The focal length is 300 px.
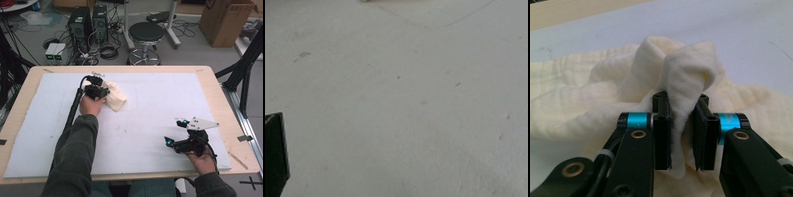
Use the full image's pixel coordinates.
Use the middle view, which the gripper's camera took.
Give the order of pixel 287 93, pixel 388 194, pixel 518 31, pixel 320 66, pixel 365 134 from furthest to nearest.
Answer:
pixel 518 31
pixel 320 66
pixel 287 93
pixel 365 134
pixel 388 194

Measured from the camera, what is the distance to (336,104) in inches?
8.09

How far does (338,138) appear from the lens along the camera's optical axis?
184mm

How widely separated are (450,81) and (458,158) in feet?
0.227

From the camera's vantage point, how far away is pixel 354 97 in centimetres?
21.1

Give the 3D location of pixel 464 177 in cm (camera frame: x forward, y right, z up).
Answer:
(16.7, 3.8, -4.4)

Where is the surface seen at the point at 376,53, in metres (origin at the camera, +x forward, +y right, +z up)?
(0.249, -0.017, 0.037)

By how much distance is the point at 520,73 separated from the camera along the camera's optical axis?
9.22 inches

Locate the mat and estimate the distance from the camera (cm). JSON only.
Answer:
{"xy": [398, 89], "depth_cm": 21.8}

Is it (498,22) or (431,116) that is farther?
(498,22)

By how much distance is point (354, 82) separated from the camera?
0.222 metres

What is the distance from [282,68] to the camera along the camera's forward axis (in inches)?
9.15

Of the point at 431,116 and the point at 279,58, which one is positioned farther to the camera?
the point at 279,58

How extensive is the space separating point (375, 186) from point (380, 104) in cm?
6.4

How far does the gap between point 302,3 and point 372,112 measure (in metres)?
0.176

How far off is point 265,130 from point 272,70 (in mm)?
162

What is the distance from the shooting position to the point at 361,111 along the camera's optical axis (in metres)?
0.202

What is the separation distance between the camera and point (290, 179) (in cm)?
16.2
